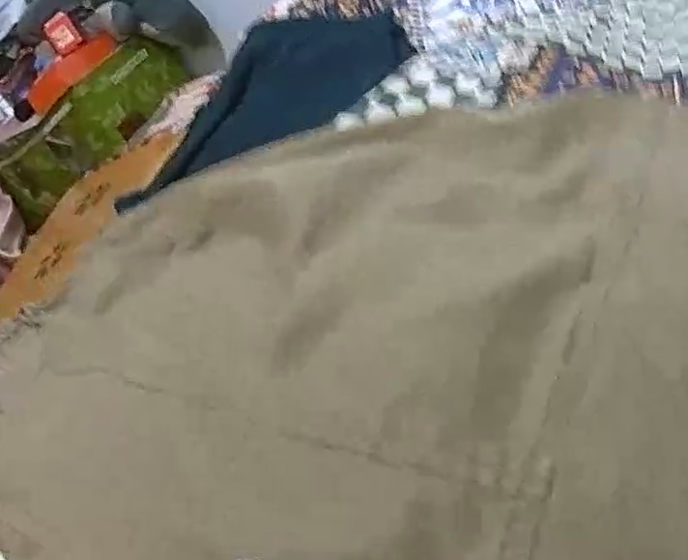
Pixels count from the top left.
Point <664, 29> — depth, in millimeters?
Close to 419mm.
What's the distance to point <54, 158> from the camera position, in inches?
Maybe 64.2in.
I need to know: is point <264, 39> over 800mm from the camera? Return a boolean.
False
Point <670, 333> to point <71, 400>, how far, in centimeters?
That's roughly 20.7cm.
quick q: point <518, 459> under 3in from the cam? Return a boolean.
False
